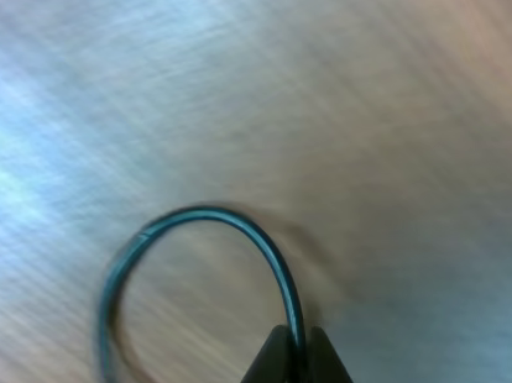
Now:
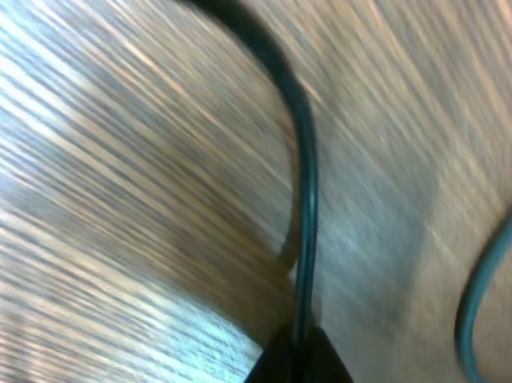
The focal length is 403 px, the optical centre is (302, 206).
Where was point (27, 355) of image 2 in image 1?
out of view
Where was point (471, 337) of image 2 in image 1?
out of view
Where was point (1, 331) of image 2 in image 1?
out of view
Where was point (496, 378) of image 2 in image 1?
out of view
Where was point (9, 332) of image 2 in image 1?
out of view
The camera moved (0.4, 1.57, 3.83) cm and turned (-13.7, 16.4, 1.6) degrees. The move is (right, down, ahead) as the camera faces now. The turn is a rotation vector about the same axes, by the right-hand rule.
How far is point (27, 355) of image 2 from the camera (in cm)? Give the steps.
In image 1: out of view, so can't triangulate
Estimated depth ≈ 8.0 cm
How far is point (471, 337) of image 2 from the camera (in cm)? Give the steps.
In image 1: out of view, so can't triangulate
Estimated depth ≈ 11.5 cm
